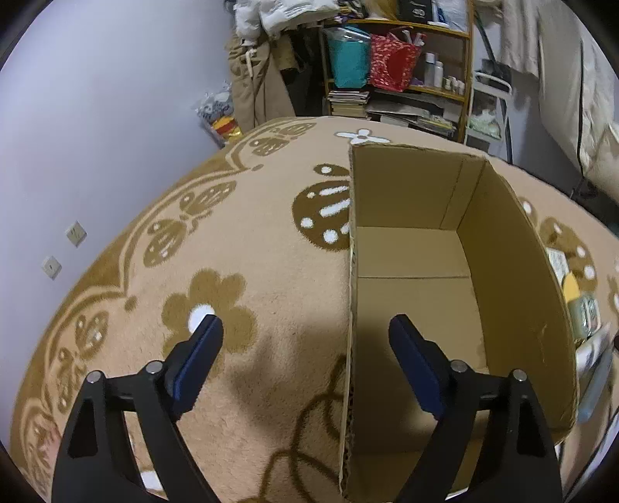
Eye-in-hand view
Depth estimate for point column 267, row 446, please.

14.3 centimetres

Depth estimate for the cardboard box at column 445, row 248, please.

23.9 centimetres

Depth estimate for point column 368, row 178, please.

21.6 centimetres

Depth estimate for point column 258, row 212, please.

31.1 centimetres

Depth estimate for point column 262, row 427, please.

15.4 centimetres

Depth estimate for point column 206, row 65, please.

87.5 centimetres

